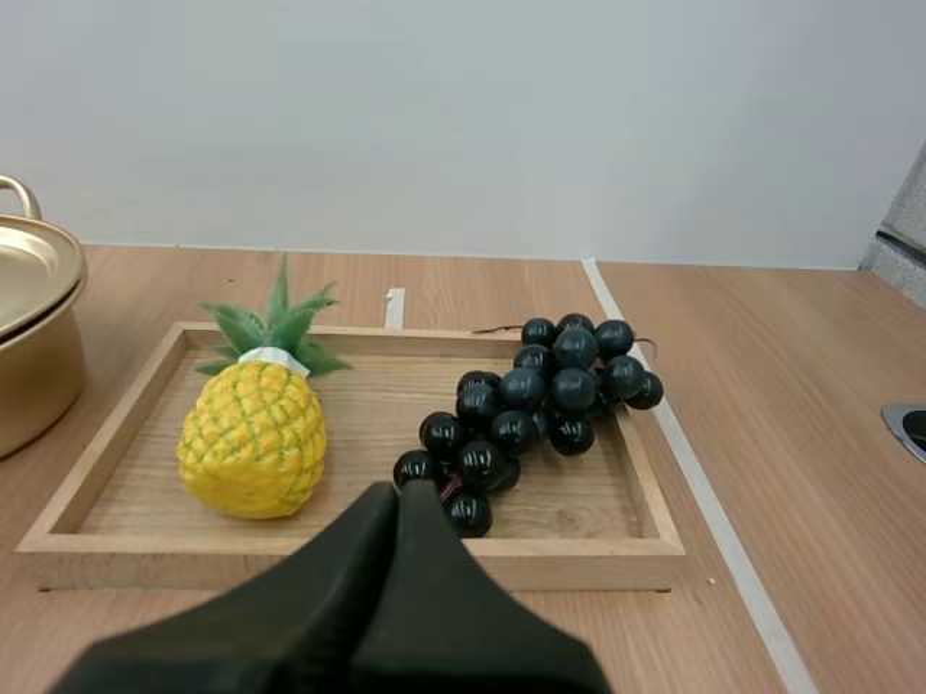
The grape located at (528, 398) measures 0.8 inches across.
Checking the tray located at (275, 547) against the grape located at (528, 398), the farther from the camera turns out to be the grape.
